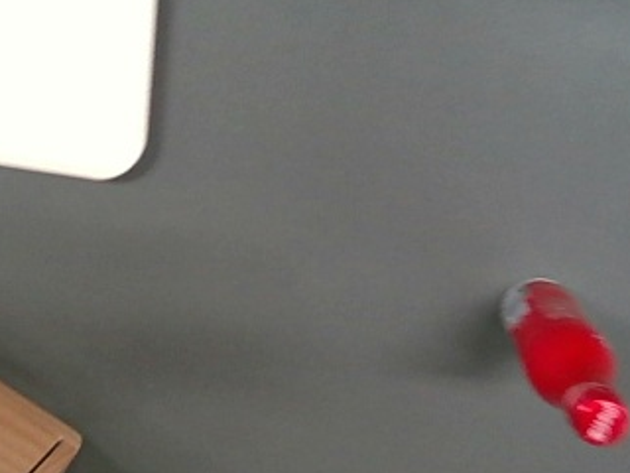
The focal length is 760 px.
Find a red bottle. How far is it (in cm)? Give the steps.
Pixel: (564, 353)
Endpoints: (532, 385), (603, 338)
Size in pixels = sqrt((603 - 532)**2 + (385 - 338)**2) = 85 px
Real size ~ 5.2 cm
Distance from the camera = focal length * real size / size in pixels = 760 * 5.2 / 85 = 46.5 cm
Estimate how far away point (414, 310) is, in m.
0.58
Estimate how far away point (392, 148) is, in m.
0.54
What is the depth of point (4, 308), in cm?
60.0
